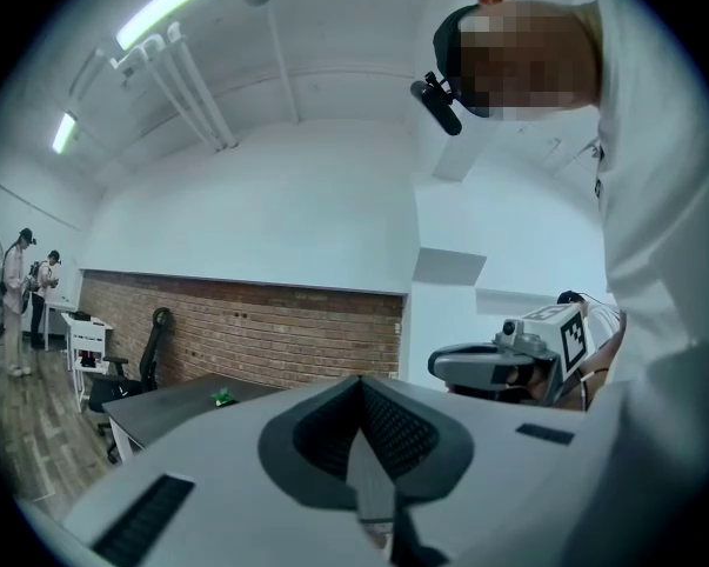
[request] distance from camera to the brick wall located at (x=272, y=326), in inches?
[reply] Maybe 42.8 in.
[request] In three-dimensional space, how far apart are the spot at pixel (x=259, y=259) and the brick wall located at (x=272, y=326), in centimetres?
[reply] approx 44.1 cm
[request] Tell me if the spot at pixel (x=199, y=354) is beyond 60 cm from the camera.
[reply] yes
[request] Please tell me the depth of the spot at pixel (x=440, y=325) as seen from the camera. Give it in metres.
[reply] It's 0.902 m away.
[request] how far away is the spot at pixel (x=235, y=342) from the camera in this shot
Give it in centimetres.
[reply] Maybe 105.9 cm.
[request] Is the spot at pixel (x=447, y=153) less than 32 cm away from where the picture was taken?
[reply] no
